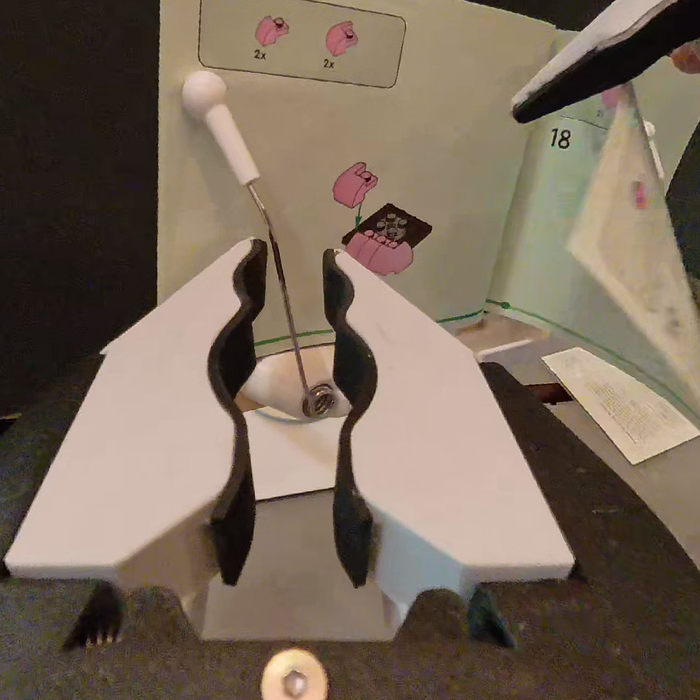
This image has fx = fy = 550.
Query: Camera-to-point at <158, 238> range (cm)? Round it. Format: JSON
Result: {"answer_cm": 12}
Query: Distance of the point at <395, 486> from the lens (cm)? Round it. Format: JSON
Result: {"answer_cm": 8}
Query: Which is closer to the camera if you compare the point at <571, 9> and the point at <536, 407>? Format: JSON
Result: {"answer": "point at <536, 407>"}
